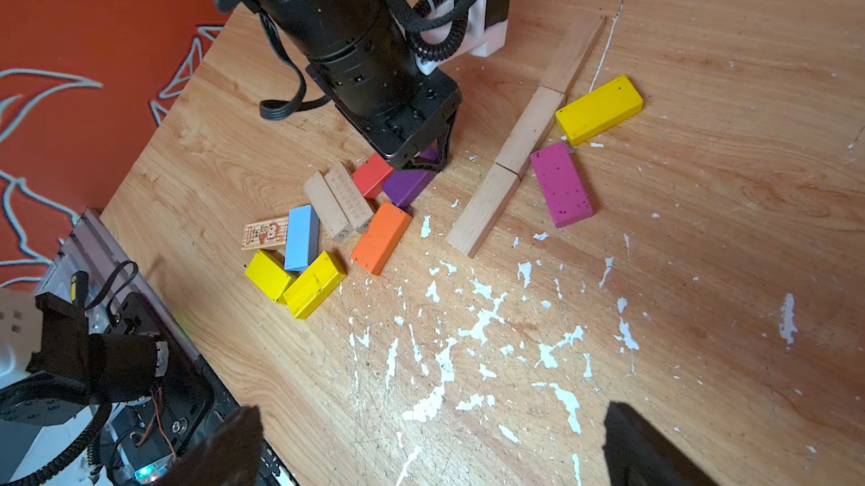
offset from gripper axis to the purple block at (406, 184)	Left: 28 millimetres / down: 39 millimetres.
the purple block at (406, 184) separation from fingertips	258 millimetres.
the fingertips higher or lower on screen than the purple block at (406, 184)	Lower.
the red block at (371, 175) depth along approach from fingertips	273 millimetres.
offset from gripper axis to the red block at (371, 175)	Left: 63 millimetres / down: 37 millimetres.
